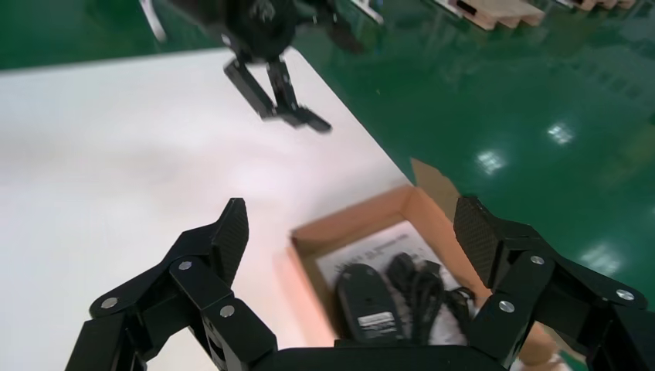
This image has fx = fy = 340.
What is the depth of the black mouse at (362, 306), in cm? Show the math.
True span ≈ 5.4 cm
Edges: (342, 313), (391, 296)
Span in pixels = √((391 − 342)² + (313 − 296)²) = 52 px
Depth = focal length × true span ÷ span in pixels = 340 × 5.4 ÷ 52 = 35.3 cm
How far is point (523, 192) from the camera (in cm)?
166.5
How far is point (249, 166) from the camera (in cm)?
48.4
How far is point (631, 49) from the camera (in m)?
3.10
